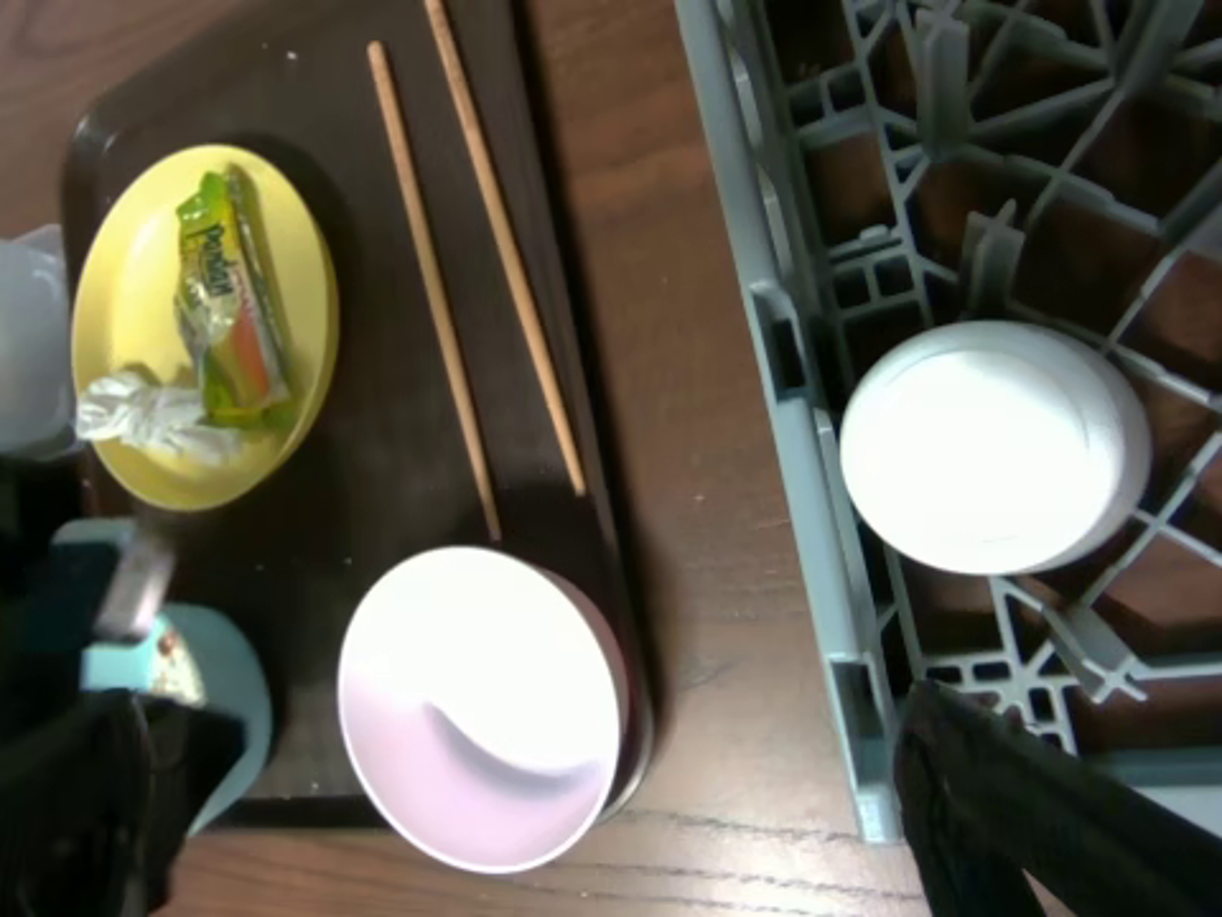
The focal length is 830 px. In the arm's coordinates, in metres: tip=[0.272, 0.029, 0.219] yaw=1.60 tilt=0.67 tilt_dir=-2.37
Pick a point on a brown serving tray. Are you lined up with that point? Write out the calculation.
Brown serving tray: pixel (263, 87)
Going straight down, the gripper lands at: (806, 581)
Error right in the picture ~ -0.259 m
Error up in the picture ~ 0.236 m
Picture right, in the arm's axes = (cos(yaw), sin(yaw)) = (cos(1.60), sin(1.60)) = (-0.029, 1.000)
Picture up, in the arm's axes = (-sin(yaw), cos(yaw)) = (-1.000, -0.029)
Move = error right * picture right + error up * picture up = -0.259 * (-0.029, 1.000) + 0.236 * (-1.000, -0.029) = (-0.228, -0.266) m
Goal = tip + move = (0.272, 0.029) + (-0.228, -0.266) = (0.044, -0.237) m
Length of the move = sqrt((-0.228)**2 + (-0.266)**2) = 0.350 m
Lined up (within 0.02 m)? 0.350 >= 0.02, so no
